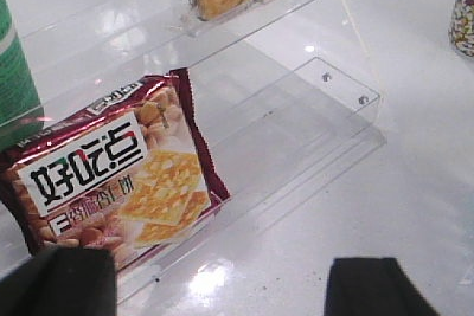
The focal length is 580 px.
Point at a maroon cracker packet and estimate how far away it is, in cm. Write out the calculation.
Location: (121, 178)
Opposite edges: (21, 228), (202, 138)
Span in pixels = sqrt((202 - 21)^2 + (228 - 138)^2) = 202 px
True span ≈ 13.6 cm
Depth = focal length * true span / span in pixels = 580 * 13.6 / 202 = 39.0 cm
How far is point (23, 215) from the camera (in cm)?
35.4
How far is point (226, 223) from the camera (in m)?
0.461
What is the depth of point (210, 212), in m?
0.444
